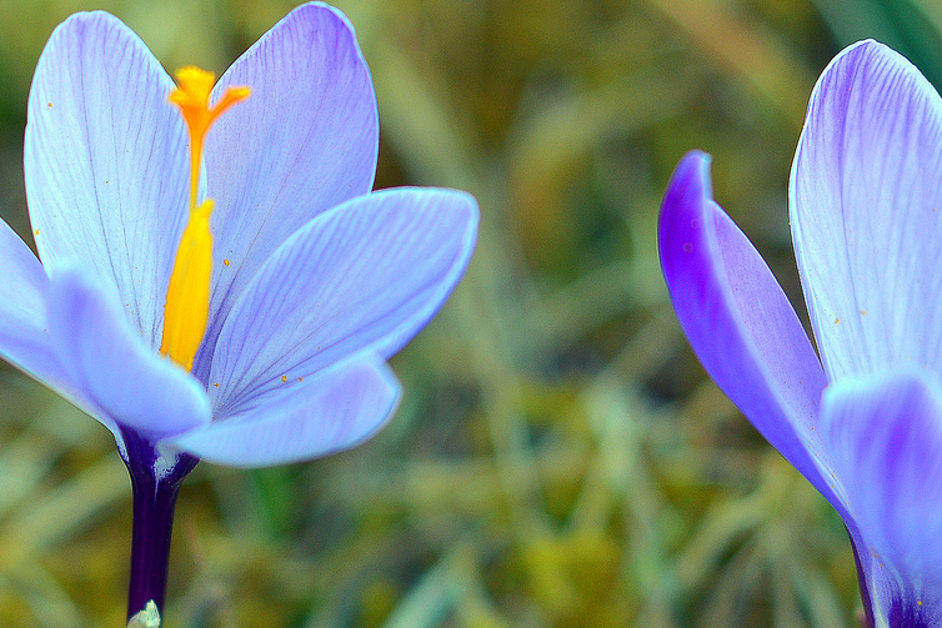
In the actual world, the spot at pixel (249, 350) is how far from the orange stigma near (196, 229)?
11 mm.
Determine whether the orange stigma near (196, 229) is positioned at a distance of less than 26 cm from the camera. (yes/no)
Yes.
